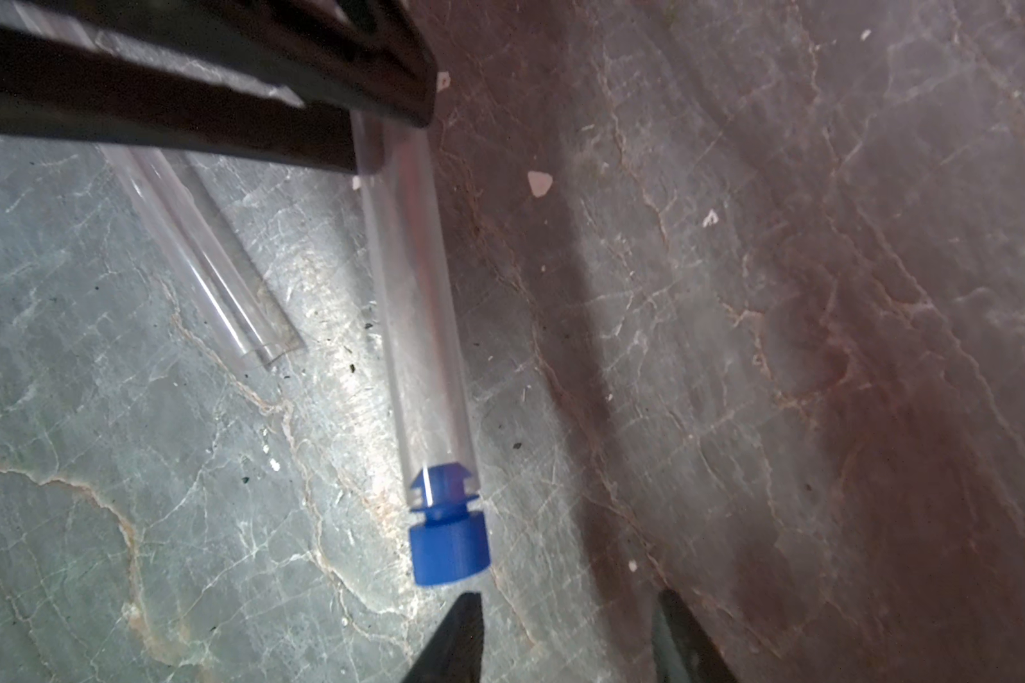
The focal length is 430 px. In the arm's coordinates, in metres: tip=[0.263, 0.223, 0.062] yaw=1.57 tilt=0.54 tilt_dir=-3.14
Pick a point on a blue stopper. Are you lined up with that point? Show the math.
Blue stopper: at (450, 554)
Spot straight below the gripper: (564, 553)
Gap right in the picture ≈ -0.022 m
Gap up in the picture ≈ 0.018 m
Picture right, in the arm's axes = (cos(yaw), sin(yaw)) = (cos(1.57), sin(1.57)) = (0.001, 1.000)
Picture up, in the arm's axes = (-sin(yaw), cos(yaw)) = (-1.000, 0.001)
Move = gap right × picture right + gap up × picture up = -0.022 × (0.001, 1.000) + 0.018 × (-1.000, 0.001) = (-0.018, -0.022) m
Target = tip + move = (0.263, 0.223) + (-0.018, -0.022) = (0.245, 0.201) m
Length of the move = √((-0.018)² + (-0.022)²) = 0.028 m
Lined up (within 0.02 m)? 0.028 ≥ 0.02, so no
